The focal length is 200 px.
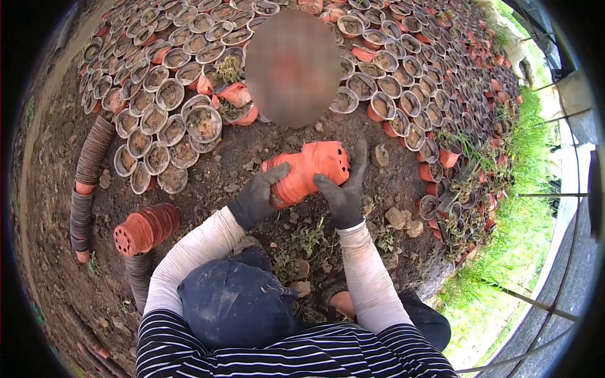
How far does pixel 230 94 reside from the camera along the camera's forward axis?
421 millimetres

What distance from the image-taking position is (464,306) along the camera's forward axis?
77.2 centimetres

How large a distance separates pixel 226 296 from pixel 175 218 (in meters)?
0.45

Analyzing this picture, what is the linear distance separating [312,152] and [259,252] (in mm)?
204

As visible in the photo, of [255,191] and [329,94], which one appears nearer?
[255,191]

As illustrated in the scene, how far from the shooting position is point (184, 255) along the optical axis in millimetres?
260

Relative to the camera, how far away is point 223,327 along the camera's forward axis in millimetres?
154

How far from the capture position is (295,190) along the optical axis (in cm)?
35.0

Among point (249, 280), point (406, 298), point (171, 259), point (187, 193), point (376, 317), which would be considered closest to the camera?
point (249, 280)

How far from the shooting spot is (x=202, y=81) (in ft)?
1.40

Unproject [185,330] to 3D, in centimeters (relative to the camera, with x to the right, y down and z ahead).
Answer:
(-14.5, 16.4, 15.6)

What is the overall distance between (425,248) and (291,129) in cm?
75.9

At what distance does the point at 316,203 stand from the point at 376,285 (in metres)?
0.28

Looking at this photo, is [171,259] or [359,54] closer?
[171,259]

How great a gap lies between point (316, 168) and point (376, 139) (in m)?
0.40

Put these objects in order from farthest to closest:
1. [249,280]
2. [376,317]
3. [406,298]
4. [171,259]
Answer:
[406,298], [376,317], [171,259], [249,280]

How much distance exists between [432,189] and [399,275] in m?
0.36

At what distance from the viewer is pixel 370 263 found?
338 millimetres

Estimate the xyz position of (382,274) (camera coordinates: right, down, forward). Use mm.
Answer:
(148, 155, 332)

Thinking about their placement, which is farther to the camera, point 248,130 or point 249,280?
point 248,130

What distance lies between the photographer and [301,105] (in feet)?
1.70

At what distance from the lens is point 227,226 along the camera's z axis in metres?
0.30

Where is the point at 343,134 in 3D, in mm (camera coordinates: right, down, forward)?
(120, -190, 593)
